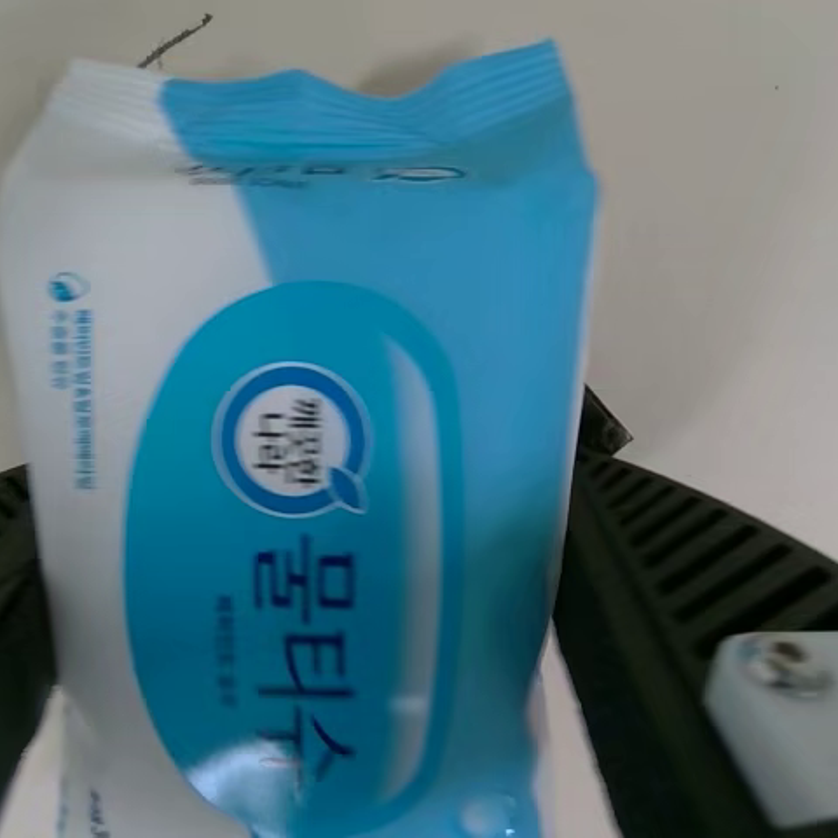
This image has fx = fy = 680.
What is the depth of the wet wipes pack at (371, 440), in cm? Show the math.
True span ≈ 7.1 cm
Endpoints: (25, 440), (571, 440)
Apparent span = 571 - 25 = 546 px
Distance = focal length × true span / apparent span = 680 × 7.1 / 546 = 8.8 cm
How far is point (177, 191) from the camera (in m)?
0.082
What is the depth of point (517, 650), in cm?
9.3
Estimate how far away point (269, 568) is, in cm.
8.7
